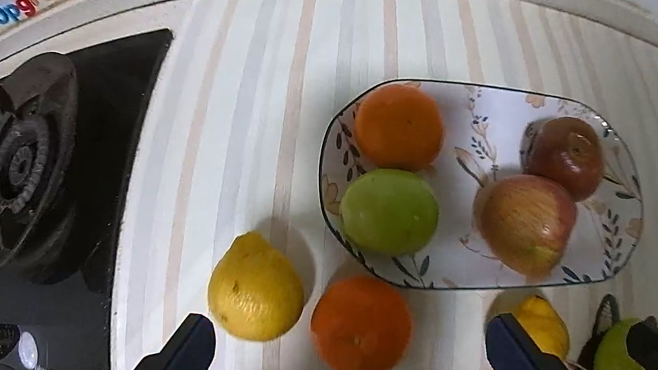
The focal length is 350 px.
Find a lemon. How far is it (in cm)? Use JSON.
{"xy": [255, 287], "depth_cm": 19.3}
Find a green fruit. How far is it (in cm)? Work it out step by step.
Position in the image: (388, 212)
Opposite edges: (340, 203), (438, 221)
Size in pixels = sqrt((438 - 340)^2 + (221 - 203)^2) = 100 px
True size ≈ 6.0 cm
Distance from the camera = focal length * true size / size in pixels = 350 * 6.0 / 100 = 21.0 cm
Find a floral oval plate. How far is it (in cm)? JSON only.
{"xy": [618, 251], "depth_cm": 22.9}
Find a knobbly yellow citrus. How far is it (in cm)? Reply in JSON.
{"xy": [543, 324], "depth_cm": 19.2}
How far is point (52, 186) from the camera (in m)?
0.251
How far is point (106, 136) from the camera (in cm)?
27.8
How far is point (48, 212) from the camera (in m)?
0.254
